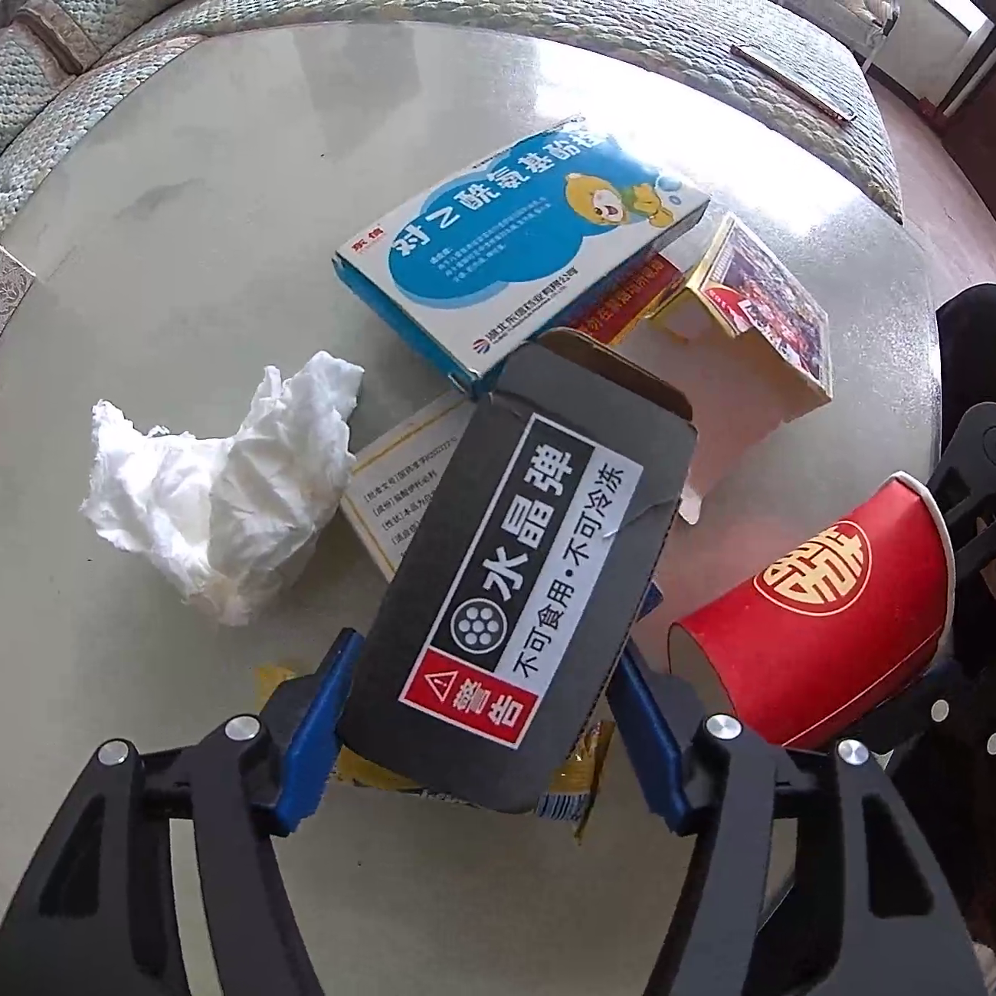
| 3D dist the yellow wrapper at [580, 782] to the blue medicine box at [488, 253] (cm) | 14.5 |
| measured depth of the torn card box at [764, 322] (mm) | 106 |
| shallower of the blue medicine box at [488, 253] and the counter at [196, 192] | blue medicine box |
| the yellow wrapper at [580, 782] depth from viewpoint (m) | 0.112 |
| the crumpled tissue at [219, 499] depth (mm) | 103 |
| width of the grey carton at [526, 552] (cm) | 4.8 |
